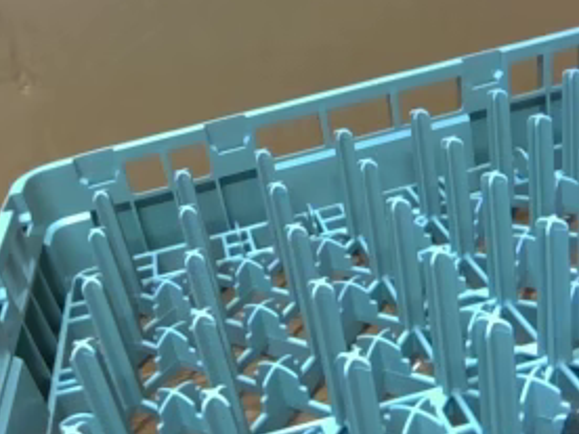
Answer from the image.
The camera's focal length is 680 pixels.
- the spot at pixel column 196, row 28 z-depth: 56.5 centimetres.
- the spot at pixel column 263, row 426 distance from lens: 34.1 centimetres.
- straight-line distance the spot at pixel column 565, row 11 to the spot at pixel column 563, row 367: 38.1 centimetres.
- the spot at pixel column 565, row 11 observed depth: 59.9 centimetres.
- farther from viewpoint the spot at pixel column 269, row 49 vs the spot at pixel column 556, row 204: The spot at pixel column 269, row 49.
